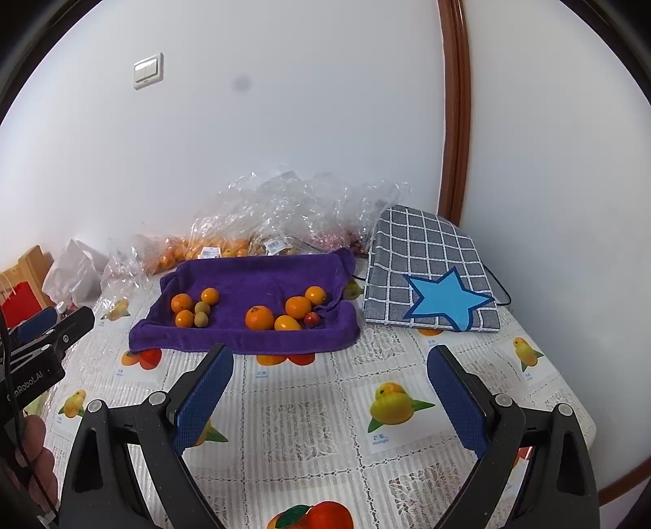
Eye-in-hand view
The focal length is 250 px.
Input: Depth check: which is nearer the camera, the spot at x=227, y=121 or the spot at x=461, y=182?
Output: The spot at x=227, y=121 is closer to the camera.
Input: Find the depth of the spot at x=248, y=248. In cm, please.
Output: About 54.7cm from the camera.
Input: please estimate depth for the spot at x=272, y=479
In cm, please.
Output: It's 19.2cm away.
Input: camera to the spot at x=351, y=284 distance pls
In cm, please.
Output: The depth is 47.7cm.
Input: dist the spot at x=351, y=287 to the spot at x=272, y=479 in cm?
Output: Estimated: 35.0cm.
